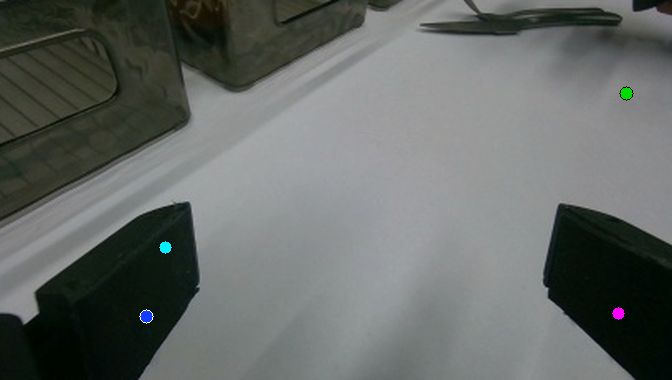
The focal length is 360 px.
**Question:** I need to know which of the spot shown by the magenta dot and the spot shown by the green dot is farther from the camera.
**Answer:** The spot shown by the green dot.

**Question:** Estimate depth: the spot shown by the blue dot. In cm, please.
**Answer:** 6.7 centimeters.

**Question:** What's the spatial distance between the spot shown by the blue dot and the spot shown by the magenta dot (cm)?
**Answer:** 9.1 centimeters.

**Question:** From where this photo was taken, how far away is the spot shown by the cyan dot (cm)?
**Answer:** 7.3 centimeters.

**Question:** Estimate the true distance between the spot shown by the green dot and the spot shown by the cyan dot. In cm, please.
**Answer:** 34.3 centimeters.

